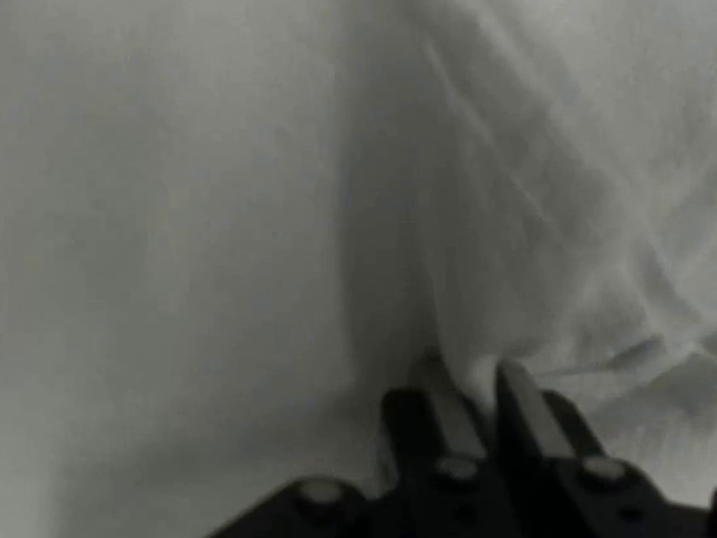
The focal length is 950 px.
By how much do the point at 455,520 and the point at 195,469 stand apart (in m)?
0.076

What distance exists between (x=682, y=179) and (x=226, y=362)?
0.088 meters

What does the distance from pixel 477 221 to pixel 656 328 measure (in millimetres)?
41

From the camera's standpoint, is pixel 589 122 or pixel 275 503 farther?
pixel 589 122

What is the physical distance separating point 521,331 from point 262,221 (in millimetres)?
49

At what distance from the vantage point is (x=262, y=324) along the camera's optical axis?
17.2cm

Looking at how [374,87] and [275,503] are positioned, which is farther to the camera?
[374,87]

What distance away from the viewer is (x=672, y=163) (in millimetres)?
174

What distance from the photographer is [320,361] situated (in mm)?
174

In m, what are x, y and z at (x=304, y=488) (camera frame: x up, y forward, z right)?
(-0.028, 0.118, -0.007)

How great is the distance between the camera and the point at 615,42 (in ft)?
0.557

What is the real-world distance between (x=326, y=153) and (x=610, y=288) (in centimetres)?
5.6

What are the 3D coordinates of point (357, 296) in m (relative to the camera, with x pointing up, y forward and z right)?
(-0.005, 0.172, 0.000)

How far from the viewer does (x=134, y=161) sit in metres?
0.164

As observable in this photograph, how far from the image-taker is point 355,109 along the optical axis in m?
0.165

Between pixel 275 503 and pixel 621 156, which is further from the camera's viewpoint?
pixel 621 156

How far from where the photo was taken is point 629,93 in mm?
171

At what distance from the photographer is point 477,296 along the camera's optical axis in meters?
0.168

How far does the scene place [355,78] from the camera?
0.537ft

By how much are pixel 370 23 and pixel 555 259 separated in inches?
2.01

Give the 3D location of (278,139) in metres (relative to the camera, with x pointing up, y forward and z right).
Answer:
(0.022, 0.165, -0.014)
